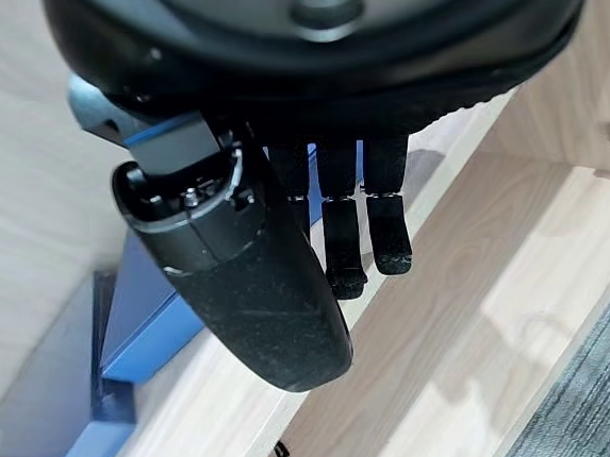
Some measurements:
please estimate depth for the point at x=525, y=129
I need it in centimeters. About 43.5 cm.
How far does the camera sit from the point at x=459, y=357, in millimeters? About 429 mm.
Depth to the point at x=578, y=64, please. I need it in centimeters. About 31.3 cm.
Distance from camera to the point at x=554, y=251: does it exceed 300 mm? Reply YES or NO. YES.
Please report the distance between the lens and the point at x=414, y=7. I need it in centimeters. About 4.3 cm.
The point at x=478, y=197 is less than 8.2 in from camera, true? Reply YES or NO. NO.
